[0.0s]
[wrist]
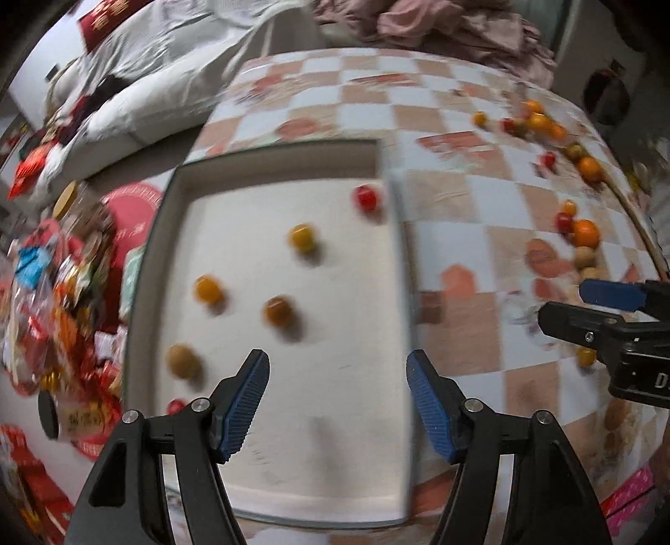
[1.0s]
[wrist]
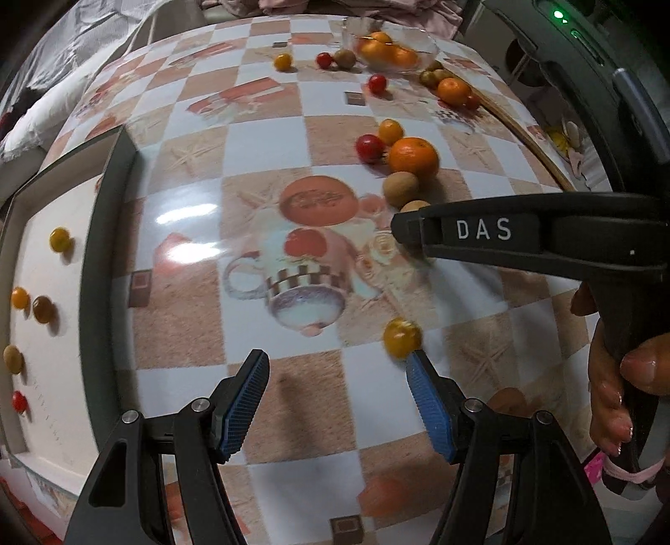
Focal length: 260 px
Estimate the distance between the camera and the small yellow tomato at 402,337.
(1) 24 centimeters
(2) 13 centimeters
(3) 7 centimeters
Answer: 2
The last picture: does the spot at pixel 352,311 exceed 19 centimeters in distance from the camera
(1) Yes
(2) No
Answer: 2
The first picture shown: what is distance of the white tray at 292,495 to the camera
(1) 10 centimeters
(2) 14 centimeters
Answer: 2
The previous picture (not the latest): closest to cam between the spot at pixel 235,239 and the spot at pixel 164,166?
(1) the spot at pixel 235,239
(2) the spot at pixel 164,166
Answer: 1
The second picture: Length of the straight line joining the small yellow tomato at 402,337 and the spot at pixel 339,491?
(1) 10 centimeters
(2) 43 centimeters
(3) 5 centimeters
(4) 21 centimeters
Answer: 1
